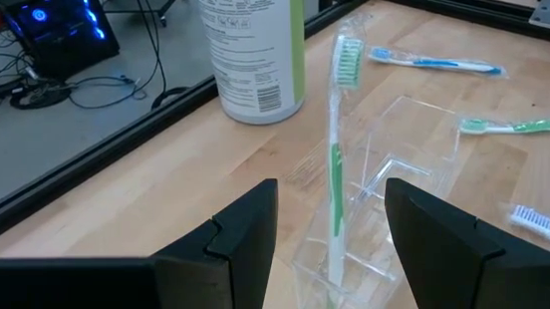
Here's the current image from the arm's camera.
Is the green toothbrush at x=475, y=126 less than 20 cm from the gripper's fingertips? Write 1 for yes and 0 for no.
0

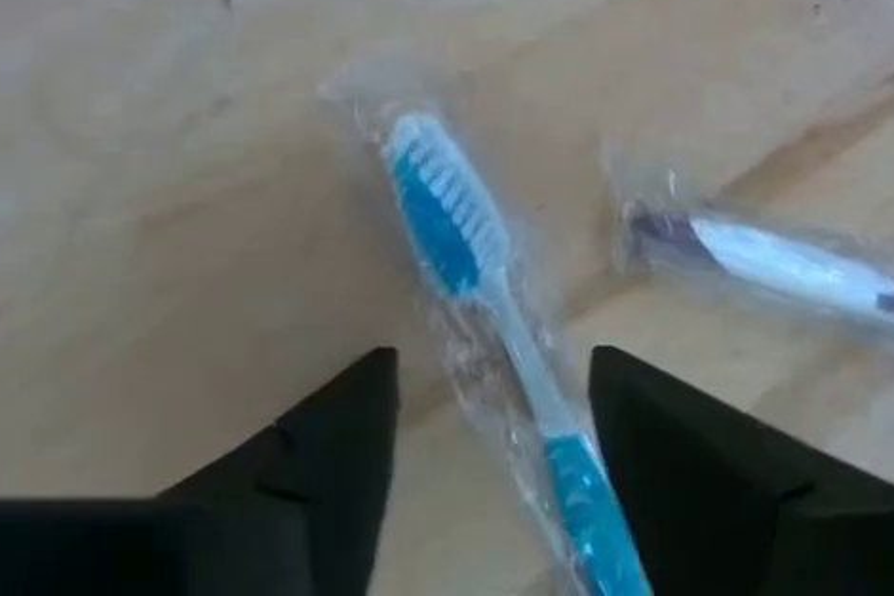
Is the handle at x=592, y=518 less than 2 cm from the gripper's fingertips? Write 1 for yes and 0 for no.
0

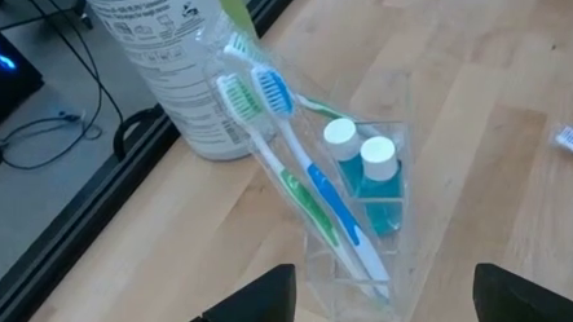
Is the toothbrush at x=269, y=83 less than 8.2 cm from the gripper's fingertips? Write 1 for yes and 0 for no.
0

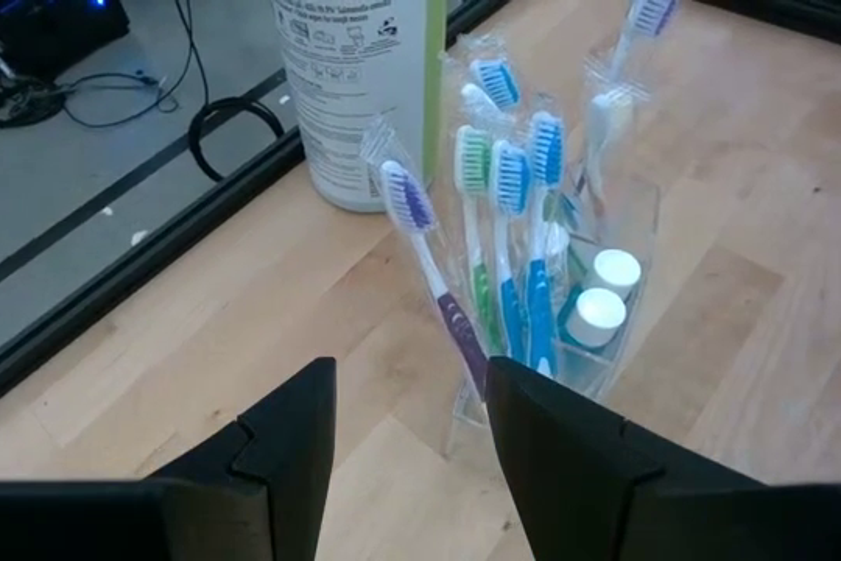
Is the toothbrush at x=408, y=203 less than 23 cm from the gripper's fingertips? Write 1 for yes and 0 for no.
1

